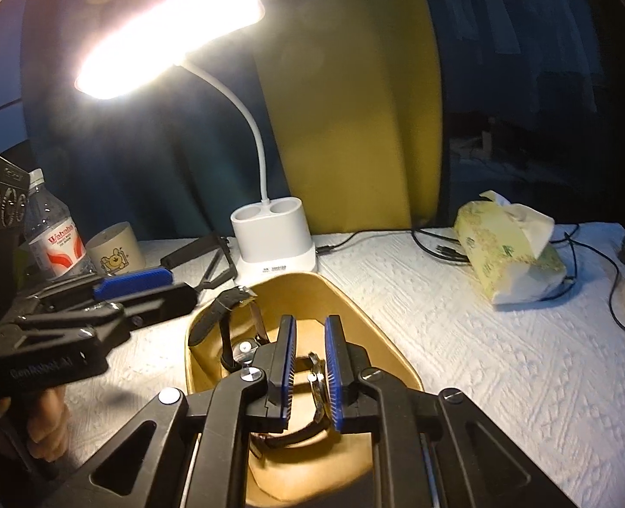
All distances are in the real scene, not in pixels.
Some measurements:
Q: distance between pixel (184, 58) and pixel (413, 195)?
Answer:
About 12.1 inches
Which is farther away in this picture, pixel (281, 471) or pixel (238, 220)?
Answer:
Pixel (238, 220)
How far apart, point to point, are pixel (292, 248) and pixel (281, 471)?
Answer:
About 9.7 inches
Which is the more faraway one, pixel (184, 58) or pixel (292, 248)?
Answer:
Pixel (292, 248)
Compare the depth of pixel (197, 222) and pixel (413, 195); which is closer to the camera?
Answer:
Pixel (413, 195)
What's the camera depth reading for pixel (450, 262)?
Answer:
About 10.9 inches
